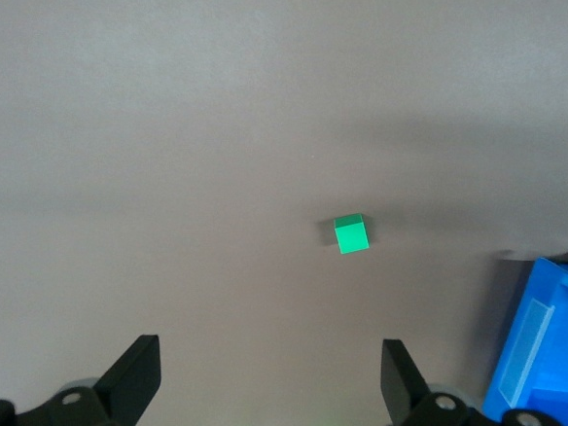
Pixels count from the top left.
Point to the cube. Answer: (x=351, y=233)
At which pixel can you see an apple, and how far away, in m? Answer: Not visible
